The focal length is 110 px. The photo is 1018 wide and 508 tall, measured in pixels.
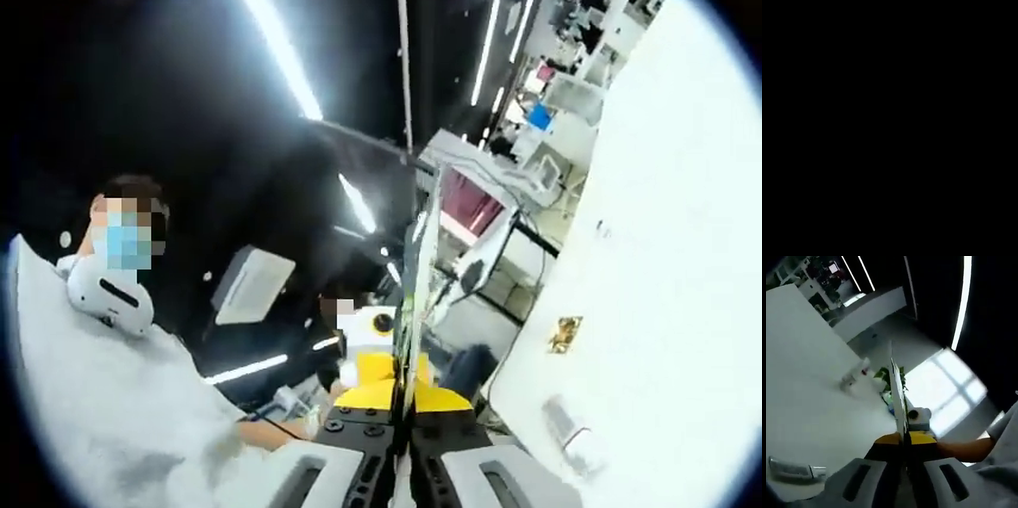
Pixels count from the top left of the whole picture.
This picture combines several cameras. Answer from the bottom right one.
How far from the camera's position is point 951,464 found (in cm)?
4.7

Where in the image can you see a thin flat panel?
(897,392)

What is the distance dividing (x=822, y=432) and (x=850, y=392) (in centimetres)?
33.2

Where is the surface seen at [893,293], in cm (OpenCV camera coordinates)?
(-4.6, -237.2, 232.5)

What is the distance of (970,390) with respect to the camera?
222.0 centimetres

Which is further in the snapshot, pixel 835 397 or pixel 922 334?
pixel 922 334

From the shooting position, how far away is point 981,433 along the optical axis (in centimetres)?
177.3

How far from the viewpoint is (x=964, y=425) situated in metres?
1.995

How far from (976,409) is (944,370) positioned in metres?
1.295

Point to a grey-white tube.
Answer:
(795, 470)

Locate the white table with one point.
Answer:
[798,387]

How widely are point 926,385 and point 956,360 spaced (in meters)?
1.094

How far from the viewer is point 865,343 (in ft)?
11.171

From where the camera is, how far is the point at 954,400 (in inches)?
89.15

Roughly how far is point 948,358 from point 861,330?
2.505 m

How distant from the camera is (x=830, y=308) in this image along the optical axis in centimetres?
186.8

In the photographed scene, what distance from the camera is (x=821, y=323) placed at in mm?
692

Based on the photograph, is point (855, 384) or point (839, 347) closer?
point (855, 384)

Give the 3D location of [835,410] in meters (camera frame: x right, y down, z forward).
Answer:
(-0.196, 0.097, 0.340)

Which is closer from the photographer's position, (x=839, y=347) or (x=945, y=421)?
(x=839, y=347)
